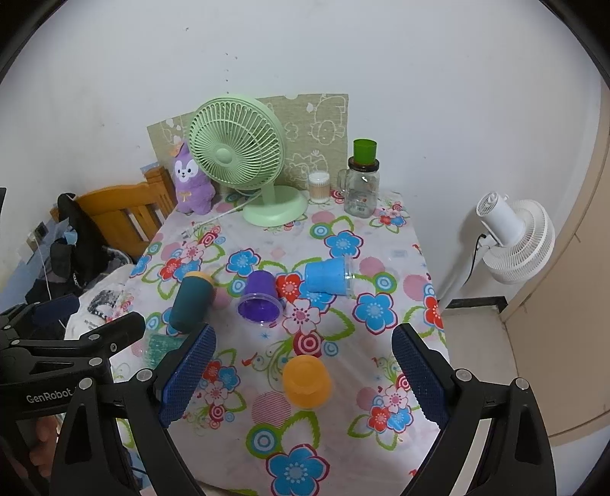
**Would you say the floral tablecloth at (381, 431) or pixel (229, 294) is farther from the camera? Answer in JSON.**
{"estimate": "pixel (229, 294)"}

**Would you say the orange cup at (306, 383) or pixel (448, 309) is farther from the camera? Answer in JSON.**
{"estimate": "pixel (448, 309)"}

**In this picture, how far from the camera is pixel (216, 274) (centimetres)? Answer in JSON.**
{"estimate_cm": 47.7}

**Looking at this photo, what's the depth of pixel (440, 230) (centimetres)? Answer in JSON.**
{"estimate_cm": 73.8}

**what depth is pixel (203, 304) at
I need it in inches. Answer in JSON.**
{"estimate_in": 15.3}

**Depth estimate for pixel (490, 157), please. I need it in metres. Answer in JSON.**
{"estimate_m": 0.506}

